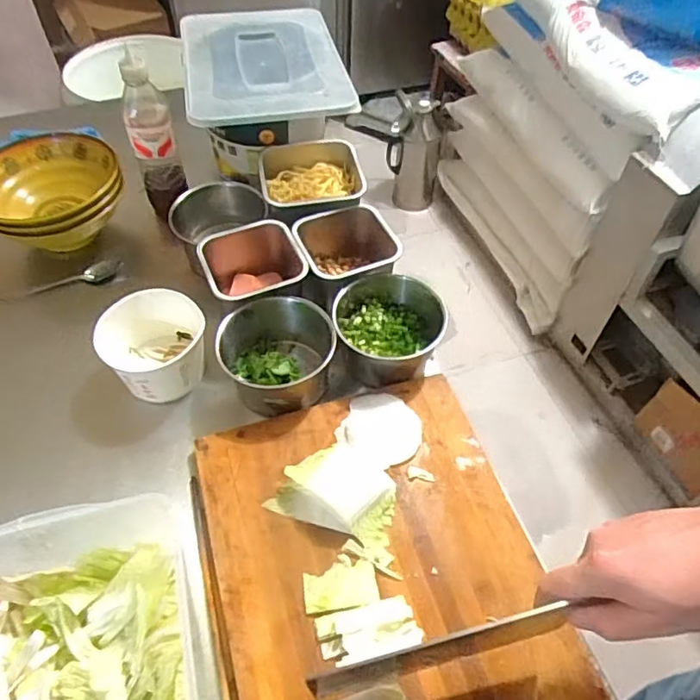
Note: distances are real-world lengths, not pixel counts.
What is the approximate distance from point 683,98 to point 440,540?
1192 millimetres

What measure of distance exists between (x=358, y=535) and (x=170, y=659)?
19.6cm

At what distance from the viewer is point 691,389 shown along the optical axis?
131.4 cm

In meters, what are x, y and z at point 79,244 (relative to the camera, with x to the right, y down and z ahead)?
(-0.382, -0.149, 0.809)

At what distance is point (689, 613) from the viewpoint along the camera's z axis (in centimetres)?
36.3

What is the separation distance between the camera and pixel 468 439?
641mm

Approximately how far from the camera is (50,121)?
106.8 cm

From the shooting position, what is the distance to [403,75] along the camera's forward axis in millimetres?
2567

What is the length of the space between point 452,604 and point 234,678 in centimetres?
20.5

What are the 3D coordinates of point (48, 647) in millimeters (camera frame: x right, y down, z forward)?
(-263, 260, 500)

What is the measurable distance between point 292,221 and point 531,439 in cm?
115.2

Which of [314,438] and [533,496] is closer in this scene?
[314,438]

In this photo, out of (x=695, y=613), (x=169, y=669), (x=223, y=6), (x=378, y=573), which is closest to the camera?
(x=695, y=613)

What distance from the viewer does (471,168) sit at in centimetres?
204.7

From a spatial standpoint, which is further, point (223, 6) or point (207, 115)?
point (223, 6)

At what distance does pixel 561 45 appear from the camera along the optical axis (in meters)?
1.510

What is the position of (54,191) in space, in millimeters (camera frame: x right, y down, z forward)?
(-425, -228, 824)

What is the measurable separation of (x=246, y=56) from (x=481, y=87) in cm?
126.4

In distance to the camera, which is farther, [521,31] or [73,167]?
[521,31]

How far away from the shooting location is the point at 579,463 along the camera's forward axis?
5.243 feet

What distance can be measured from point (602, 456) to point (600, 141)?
0.839 meters

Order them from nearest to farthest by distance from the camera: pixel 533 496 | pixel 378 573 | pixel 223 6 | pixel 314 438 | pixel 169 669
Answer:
pixel 169 669
pixel 378 573
pixel 314 438
pixel 533 496
pixel 223 6

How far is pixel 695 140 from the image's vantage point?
1.236 meters
